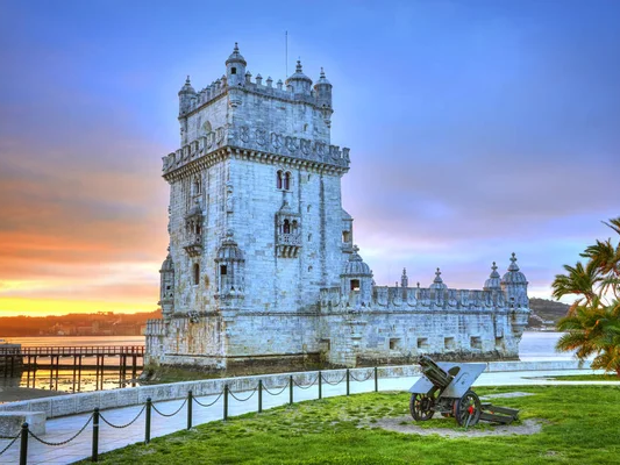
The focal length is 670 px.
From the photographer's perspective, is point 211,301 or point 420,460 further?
point 211,301

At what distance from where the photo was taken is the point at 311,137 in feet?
133

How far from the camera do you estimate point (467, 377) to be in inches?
640

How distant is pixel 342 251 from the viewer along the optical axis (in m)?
40.9

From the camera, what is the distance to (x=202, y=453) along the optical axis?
1308 cm

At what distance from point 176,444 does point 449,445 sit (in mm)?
5597

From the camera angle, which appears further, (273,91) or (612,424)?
(273,91)

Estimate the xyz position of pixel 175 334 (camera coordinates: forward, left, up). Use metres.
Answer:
(40.30, 8.06, -6.08)

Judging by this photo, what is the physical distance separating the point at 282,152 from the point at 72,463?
27.6 m

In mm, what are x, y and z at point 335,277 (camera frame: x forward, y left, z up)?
(40054, -1520, -2661)

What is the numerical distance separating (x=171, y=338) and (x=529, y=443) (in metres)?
30.0

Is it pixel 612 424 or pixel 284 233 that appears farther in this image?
pixel 284 233

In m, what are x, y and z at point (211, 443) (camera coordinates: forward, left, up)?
(14.13, 2.07, -4.42)

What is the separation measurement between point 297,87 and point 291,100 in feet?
4.28

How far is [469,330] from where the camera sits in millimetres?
42784

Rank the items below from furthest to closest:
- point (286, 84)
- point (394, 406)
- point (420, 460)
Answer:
point (286, 84)
point (394, 406)
point (420, 460)

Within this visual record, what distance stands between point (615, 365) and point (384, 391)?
10116 mm

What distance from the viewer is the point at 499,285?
4667 cm

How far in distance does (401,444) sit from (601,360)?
17.7 meters

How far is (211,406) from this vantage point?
66.7 feet

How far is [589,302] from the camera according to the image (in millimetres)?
35225

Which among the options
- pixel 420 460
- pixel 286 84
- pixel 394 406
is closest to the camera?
pixel 420 460

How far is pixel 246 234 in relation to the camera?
120ft
